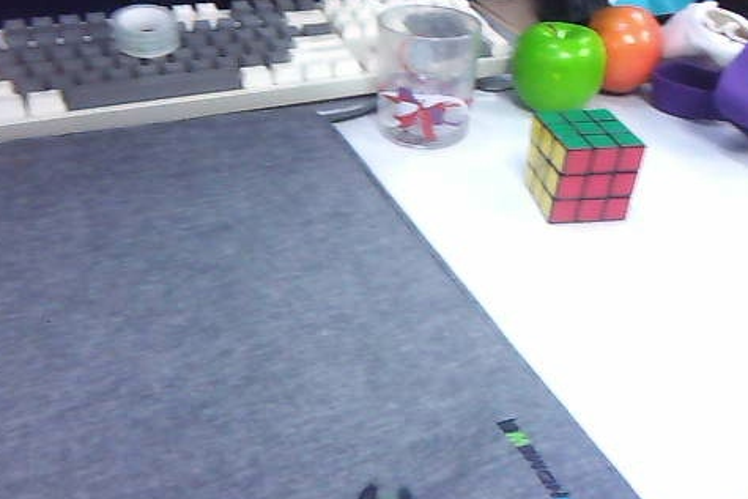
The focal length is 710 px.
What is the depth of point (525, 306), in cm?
40.0
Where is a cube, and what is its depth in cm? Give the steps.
Location: (585, 161)
Opposite edges: (528, 166), (640, 166)
Apparent size = 640 - 528 = 112 px
Actual size: about 7.5 cm
Distance from the camera = focal length * actual size / apparent size = 710 * 7.5 / 112 = 47.5 cm
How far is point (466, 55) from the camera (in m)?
0.527
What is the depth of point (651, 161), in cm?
56.0
